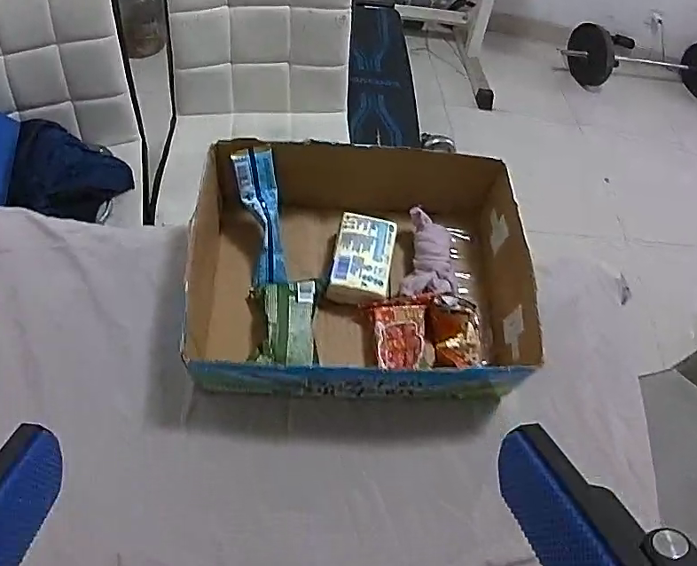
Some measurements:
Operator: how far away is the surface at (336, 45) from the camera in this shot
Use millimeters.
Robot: 1062 mm
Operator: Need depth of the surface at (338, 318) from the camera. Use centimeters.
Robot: 58.7 cm
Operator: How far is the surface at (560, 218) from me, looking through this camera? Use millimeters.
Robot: 1683 mm
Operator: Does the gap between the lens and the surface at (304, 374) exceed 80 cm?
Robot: no
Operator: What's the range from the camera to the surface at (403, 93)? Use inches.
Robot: 64.9 in
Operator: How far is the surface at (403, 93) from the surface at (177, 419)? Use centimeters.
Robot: 139.8 cm
